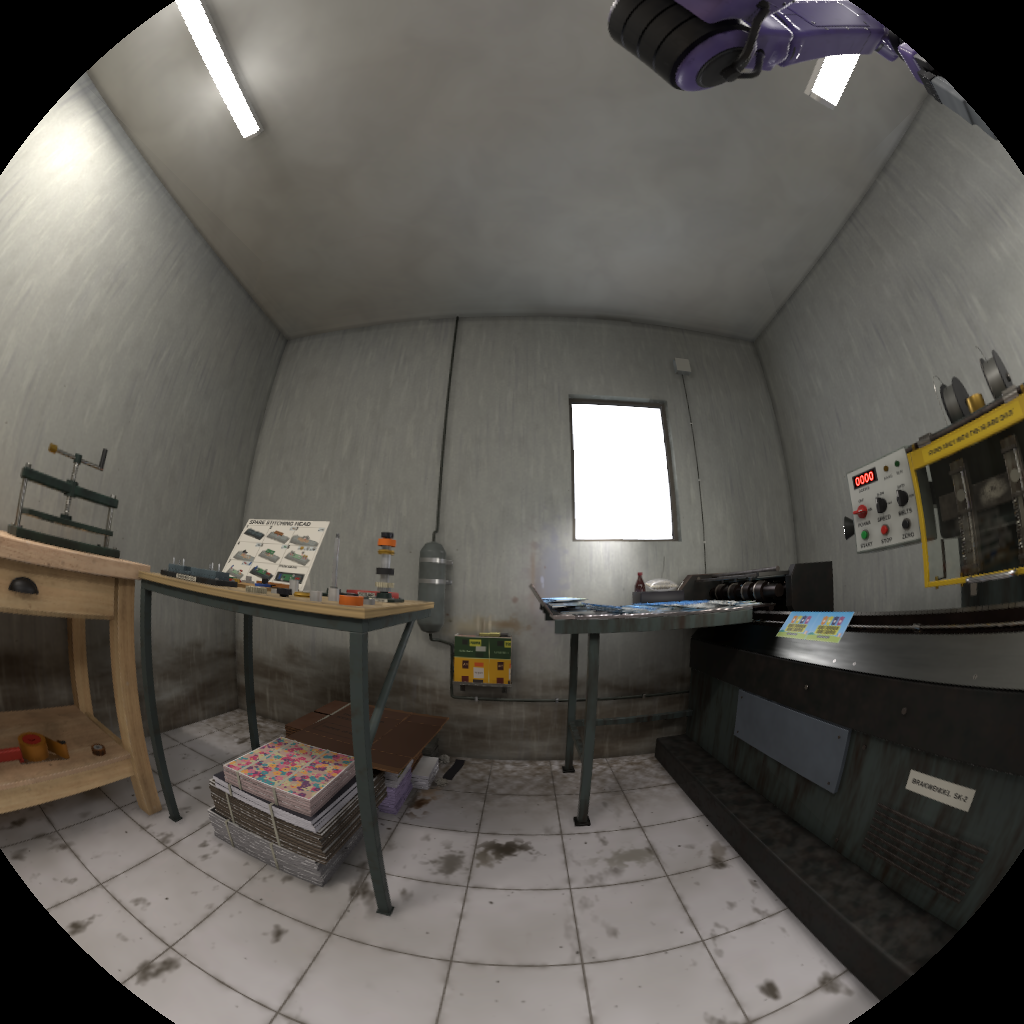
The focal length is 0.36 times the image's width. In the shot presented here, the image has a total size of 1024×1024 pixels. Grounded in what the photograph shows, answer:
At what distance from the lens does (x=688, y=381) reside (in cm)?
202.6

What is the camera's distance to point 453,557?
72.51 inches

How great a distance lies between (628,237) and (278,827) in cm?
270.8

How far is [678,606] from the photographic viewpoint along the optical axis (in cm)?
120.6

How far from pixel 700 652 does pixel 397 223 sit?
256.7 cm

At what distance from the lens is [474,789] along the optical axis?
1283 mm

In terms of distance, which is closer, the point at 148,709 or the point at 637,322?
the point at 148,709

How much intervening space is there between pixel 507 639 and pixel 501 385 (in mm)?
1380

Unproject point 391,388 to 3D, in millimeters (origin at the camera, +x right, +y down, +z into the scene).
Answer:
(-728, -746, 2066)

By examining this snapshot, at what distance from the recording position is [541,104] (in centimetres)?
78.3

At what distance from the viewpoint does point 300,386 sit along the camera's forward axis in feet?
6.917

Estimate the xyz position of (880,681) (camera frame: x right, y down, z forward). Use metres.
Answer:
(0.861, 0.396, 0.485)

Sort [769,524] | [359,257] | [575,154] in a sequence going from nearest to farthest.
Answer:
[575,154], [359,257], [769,524]

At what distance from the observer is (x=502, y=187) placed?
121.7 centimetres

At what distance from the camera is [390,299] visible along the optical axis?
1955mm

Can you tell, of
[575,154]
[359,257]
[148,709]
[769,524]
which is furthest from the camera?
[769,524]

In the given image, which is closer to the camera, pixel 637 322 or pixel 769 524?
pixel 769 524

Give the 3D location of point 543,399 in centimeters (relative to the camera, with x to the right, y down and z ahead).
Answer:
(17.8, -63.5, 201.5)

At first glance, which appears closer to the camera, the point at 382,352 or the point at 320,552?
the point at 320,552

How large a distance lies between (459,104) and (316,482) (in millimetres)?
2052

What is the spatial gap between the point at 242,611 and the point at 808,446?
2.628 meters

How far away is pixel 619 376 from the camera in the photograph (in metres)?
2.038

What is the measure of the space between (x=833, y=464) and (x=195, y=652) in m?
3.618
